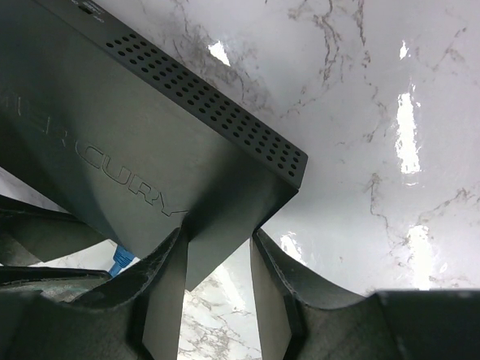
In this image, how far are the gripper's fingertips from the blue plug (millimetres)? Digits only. 80
